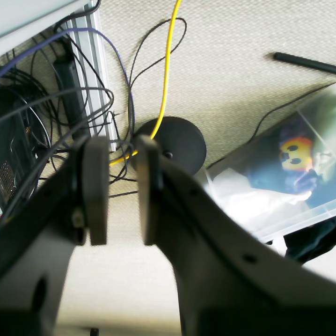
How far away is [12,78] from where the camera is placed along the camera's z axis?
59.7cm

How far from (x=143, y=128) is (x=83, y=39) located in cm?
27.0

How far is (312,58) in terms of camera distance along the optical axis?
64.7cm

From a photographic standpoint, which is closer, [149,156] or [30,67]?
[149,156]

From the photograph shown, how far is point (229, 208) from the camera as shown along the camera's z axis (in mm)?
715

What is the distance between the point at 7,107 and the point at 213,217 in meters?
0.615

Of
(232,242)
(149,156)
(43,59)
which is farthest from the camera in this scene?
(43,59)

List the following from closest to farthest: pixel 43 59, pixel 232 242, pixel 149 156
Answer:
pixel 232 242
pixel 149 156
pixel 43 59

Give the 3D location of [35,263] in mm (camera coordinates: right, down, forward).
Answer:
(-35, 26, 63)

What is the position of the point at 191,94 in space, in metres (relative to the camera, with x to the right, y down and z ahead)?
(0.054, -0.186, 0.673)

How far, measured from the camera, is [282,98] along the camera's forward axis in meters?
0.703

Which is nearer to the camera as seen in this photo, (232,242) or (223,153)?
(232,242)

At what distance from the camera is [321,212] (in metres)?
0.522

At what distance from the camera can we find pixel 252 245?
6.8 centimetres

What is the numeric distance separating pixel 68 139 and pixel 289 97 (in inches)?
23.07

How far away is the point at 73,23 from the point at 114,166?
1.340 ft

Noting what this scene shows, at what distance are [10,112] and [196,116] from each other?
18.21 inches

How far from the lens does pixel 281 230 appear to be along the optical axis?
56.4 cm

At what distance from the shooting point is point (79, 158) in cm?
9.6

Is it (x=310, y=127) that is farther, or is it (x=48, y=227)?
(x=310, y=127)

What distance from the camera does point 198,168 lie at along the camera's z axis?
0.793 m

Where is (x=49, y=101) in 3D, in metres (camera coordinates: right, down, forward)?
(-0.312, -0.176, 0.636)

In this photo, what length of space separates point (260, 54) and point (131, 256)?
2.742 feet
